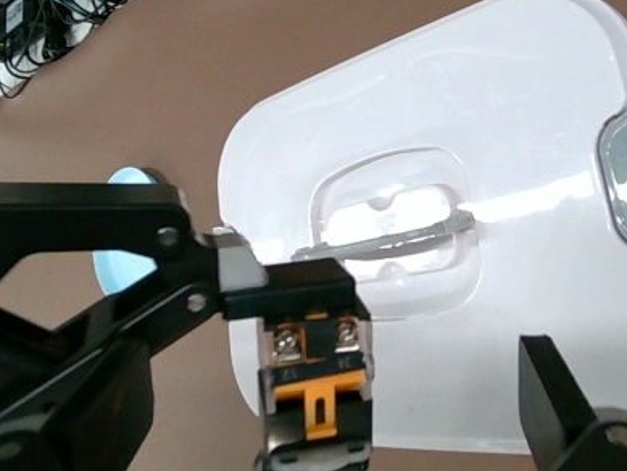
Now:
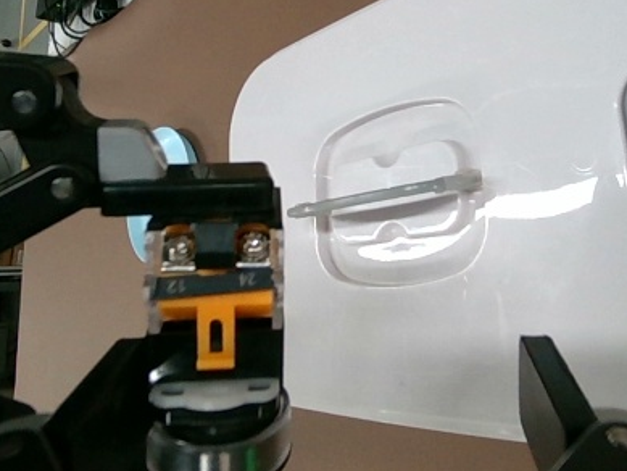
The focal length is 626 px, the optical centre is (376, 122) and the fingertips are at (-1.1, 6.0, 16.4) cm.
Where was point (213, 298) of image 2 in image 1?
[317, 380]
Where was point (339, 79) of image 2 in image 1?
[327, 129]
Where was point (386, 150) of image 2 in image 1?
[379, 194]
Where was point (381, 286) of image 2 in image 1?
[385, 320]
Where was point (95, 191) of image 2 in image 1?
[219, 300]
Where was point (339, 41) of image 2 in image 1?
[324, 92]
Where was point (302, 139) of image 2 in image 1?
[294, 186]
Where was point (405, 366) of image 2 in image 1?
[413, 393]
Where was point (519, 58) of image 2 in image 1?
[501, 110]
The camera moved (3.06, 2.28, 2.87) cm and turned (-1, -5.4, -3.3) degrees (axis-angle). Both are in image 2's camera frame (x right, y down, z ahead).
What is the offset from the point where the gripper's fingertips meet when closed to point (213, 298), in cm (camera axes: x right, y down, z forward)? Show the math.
Same point in image 1: (317, 380)
Lens distortion: small
Without the rotation = (317, 380) rotated by (1, 5.4, 3.3) degrees = (362, 364)
Parallax in x = 362 - 213 = 149 px
Pixels from centre = 362 - 376 = -14 px
Depth = (focal length * move right - pixels from centre * move ahead) / parallax = (626 * 3.06 - (-14) * 2.87) / 149 = (1915.56 - (-40.18)) / 149 = 1955.74 / 149 = 13.1 cm
Right of the camera = (x - centre x) * depth / focal length = (213 - 376) * 13.1 / 626 = -3.4 cm
Down from the camera = (y - centre y) * depth / focal length = (298 - 122) * 13.1 / 626 = 3.7 cm
From the fingertips = (right, down, depth) - fingertips = (-3.4, 3.7, 13.1) - (-1.1, 6.0, 16.4) = (-2.3, -2.3, -3.3) cm
Between the fingers? no
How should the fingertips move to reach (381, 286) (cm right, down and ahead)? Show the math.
Same point in image 1: (385, 320)
Lens distortion: small
Without the rotation = (385, 320) rotated by (1, 5.4, 3.3) degrees = (433, 311)
Parallax in x = 433 - 381 = 52 px
Pixels from centre = 433 - 376 = 57 px
Depth = (focal length * move right - pixels from centre * move ahead) / parallax = (626 * 3.06 - 57 * 2.87) / 52 = (1915.56 - 163.59) / 52 = 1751.97 / 52 = 33.7 cm
Right of the camera = (x - centre x) * depth / focal length = (381 - 376) * 33.7 / 626 = 0.3 cm
Down from the camera = (y - centre y) * depth / focal length = (286 - 122) * 33.7 / 626 = 8.8 cm
From the fingertips = (right, down, depth) - fingertips = (0.3, 8.8, 33.7) - (-1.1, 6.0, 16.4) = (1.4, 2.8, 17.3) cm
Between the fingers? no
